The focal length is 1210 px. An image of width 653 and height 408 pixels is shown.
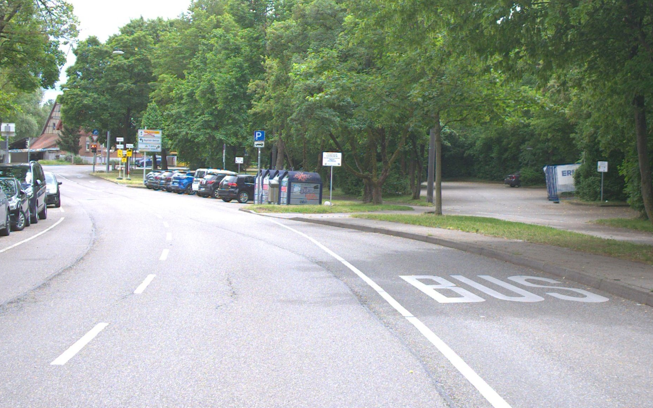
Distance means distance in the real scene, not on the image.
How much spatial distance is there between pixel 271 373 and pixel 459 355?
194cm

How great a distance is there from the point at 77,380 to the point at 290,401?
5.66ft

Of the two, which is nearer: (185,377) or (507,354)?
(185,377)

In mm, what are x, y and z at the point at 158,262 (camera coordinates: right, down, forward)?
(-3004, 1033, 21704)

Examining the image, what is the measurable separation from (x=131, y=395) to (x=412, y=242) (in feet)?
64.7

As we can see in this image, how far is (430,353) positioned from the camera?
10.7 m

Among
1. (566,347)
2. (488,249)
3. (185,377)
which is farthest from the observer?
(488,249)

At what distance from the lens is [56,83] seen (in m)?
41.6

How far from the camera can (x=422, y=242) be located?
27568mm

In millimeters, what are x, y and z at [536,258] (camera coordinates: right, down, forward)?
(3642, 940, 21112)

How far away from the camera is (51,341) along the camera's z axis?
37.3ft

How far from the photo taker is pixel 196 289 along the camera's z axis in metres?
16.7

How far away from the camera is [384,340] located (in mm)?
11574

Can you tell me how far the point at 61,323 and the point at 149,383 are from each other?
4.00m

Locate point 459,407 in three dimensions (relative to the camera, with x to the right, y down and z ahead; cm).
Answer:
(89, 136, 817)

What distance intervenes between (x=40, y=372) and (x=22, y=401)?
1.26m

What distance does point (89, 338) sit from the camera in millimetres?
11590

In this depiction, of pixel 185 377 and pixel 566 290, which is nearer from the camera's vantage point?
pixel 185 377

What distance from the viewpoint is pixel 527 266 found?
21.2 meters

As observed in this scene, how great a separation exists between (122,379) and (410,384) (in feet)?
7.19

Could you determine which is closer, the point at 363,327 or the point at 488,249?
the point at 363,327

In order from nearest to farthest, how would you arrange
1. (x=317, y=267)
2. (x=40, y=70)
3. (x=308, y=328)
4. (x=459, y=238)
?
1. (x=308, y=328)
2. (x=317, y=267)
3. (x=459, y=238)
4. (x=40, y=70)

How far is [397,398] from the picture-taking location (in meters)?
8.46
